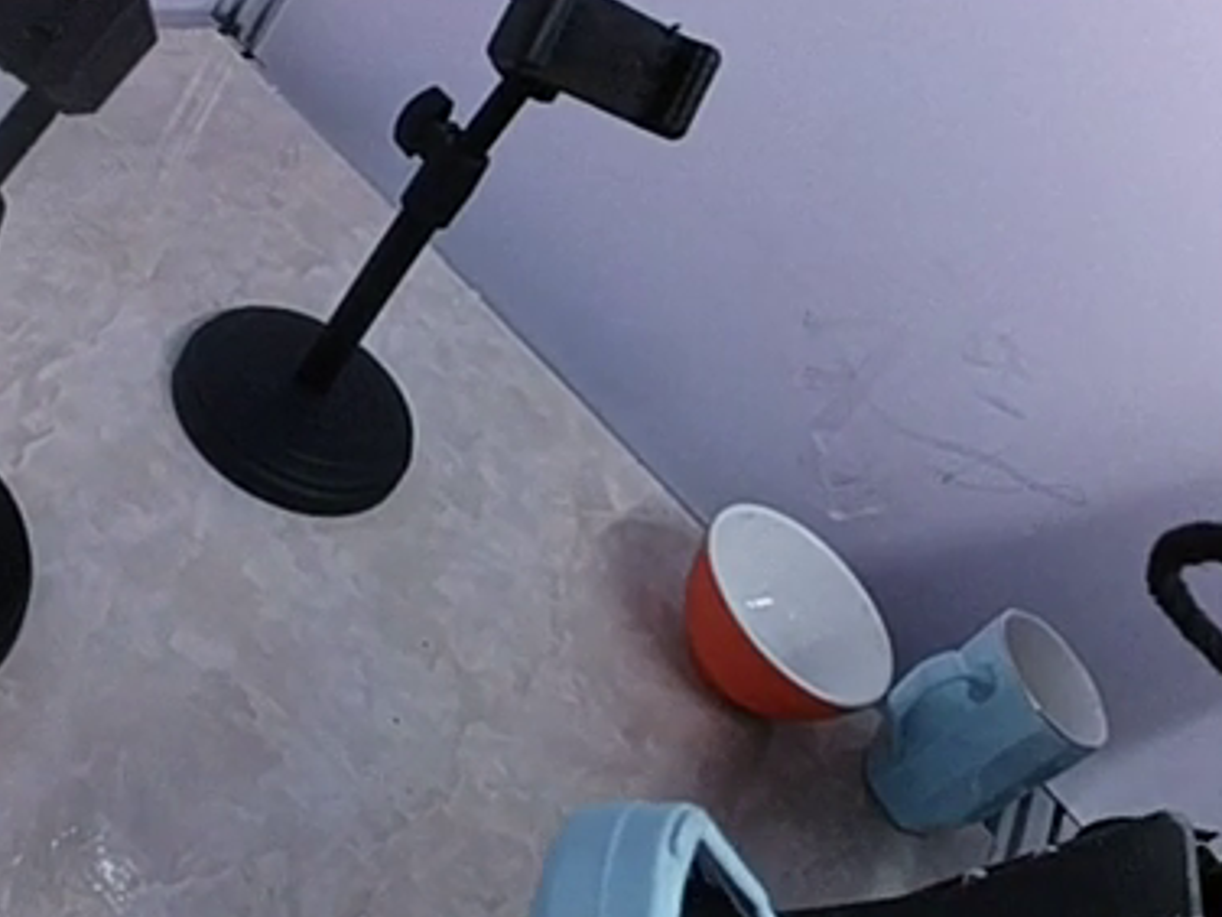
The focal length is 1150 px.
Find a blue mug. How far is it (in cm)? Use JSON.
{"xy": [999, 710], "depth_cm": 52.8}
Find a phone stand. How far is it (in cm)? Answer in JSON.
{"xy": [290, 408], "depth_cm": 45.1}
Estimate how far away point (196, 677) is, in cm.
36.9
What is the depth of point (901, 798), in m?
0.580
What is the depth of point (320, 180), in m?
0.600
